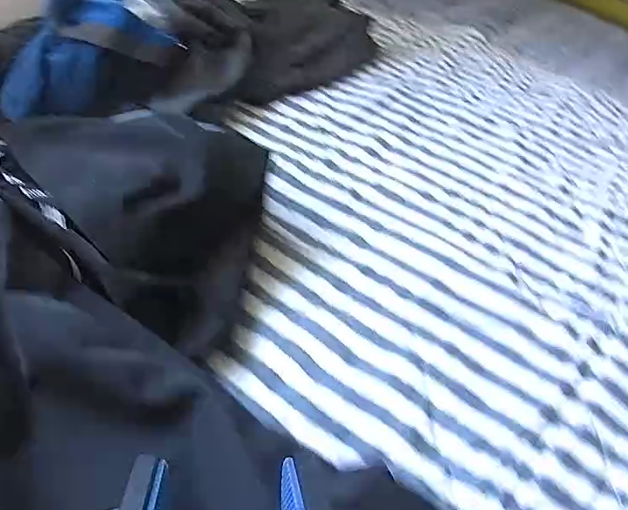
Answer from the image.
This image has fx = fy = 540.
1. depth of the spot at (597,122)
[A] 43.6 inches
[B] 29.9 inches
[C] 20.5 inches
[C]
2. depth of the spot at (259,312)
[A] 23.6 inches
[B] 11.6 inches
[B]
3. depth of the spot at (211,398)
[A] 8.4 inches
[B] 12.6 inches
[A]
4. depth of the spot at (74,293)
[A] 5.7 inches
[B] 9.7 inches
[B]
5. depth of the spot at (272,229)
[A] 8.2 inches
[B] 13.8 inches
[B]
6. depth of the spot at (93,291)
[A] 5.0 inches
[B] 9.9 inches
[B]
